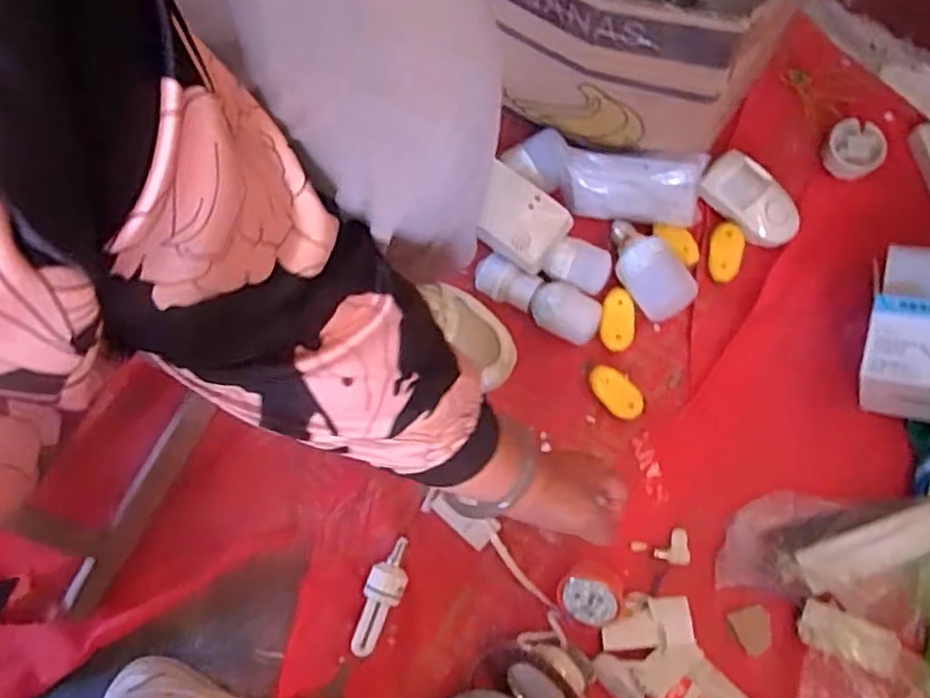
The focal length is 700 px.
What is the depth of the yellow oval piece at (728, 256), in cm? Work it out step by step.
Edge pixels: (731, 222), (719, 283)
Actual size ≈ 6.3 cm
Apparent size = sqrt((731 - 719)^2 + (283 - 222)^2) = 62 px
Distance = focal length * actual size / apparent size = 700 * 6.3 / 62 = 71.1 cm
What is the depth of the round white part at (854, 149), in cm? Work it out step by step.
Edge pixels: (821, 149), (888, 149)
Actual size ≈ 7.1 cm
Apparent size = 888 - 821 = 67 px
Distance = focal length * actual size / apparent size = 700 * 7.1 / 67 = 74.2 cm
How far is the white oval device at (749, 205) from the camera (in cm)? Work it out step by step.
Edge pixels: (711, 164), (792, 239)
Actual size ≈ 11.4 cm
Apparent size = sqrt((792 - 711)^2 + (239 - 164)^2) = 110 px
Distance = focal length * actual size / apparent size = 700 * 11.4 / 110 = 72.5 cm
